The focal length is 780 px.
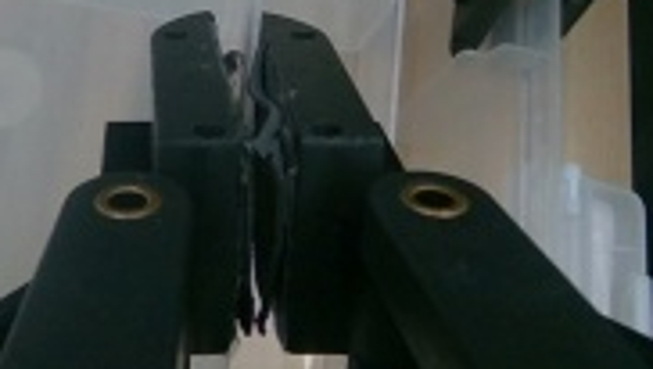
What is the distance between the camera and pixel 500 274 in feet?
0.232

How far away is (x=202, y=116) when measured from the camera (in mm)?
88

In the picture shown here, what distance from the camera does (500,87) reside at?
0.232m

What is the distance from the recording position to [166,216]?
0.244ft

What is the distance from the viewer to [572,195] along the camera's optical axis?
21.5cm

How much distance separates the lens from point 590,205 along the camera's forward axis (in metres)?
0.249

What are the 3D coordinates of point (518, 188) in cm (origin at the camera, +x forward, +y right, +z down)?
(22.1, 4.9, 0.0)

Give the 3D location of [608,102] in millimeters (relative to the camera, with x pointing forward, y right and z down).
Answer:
(339, 111, -35)

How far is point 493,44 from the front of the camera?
0.240m

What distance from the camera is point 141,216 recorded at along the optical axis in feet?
0.244

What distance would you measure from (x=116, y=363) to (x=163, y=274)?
0.45 inches

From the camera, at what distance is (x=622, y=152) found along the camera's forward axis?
0.335 m

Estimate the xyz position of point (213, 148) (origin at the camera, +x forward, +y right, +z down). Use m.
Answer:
(0.084, -0.012, -0.004)
